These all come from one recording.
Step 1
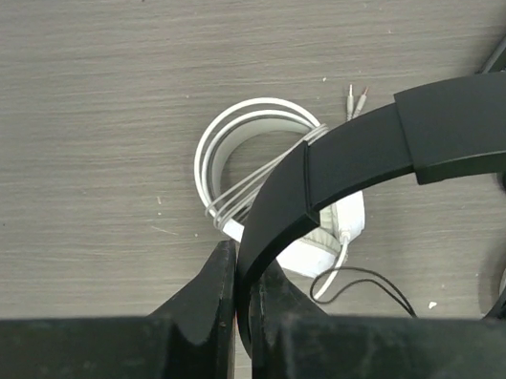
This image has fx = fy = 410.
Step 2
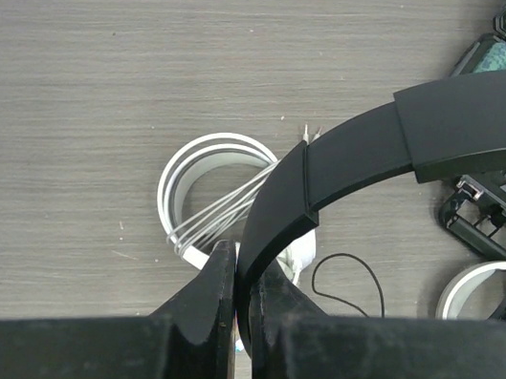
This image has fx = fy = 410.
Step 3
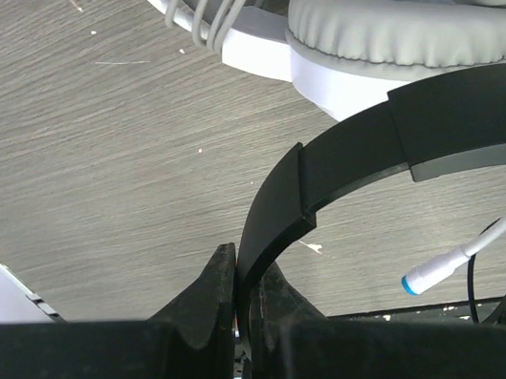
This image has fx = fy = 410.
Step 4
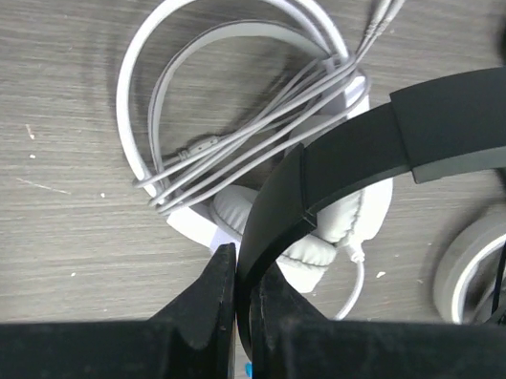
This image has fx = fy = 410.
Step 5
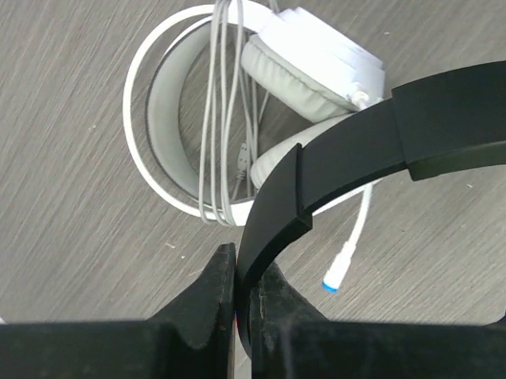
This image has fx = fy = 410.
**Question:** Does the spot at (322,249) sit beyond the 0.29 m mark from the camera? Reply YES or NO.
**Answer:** YES

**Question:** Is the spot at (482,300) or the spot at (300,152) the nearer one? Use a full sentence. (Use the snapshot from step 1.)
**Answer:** Of the two, the spot at (482,300) and the spot at (300,152), the one nearest the camera is the spot at (300,152).

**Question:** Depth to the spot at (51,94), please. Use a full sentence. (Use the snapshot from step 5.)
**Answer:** Looking through the camera, the spot at (51,94) is about 0.434 m away.

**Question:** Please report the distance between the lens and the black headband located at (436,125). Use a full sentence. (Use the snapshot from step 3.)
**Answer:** Seen from the camera, the black headband located at (436,125) lies at a depth of 0.079 m.

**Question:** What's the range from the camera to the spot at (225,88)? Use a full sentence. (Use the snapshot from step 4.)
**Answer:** Along the camera's viewing axis, the spot at (225,88) is 0.320 m out.

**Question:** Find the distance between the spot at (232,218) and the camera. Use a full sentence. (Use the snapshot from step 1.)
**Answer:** The spot at (232,218) has a depth from the camera of 0.484 m.

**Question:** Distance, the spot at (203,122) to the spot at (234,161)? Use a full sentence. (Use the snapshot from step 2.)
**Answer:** The distance of the spot at (203,122) from the spot at (234,161) is about 0.078 m.

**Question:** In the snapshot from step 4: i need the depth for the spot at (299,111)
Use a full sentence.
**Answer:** The range from the camera to the spot at (299,111) is 0.290 m.

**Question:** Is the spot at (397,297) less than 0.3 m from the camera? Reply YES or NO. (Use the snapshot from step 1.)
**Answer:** NO

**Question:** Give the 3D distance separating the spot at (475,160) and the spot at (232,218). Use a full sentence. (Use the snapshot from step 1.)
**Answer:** The real-world distance between the spot at (475,160) and the spot at (232,218) is approximately 0.418 m.

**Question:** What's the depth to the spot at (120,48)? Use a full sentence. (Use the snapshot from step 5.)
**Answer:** Relative to the camera, the spot at (120,48) sits at a depth of 0.403 m.

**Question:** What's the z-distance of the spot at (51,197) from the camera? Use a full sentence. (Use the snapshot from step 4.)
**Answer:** The spot at (51,197) lies at roughly 0.303 m from the camera.

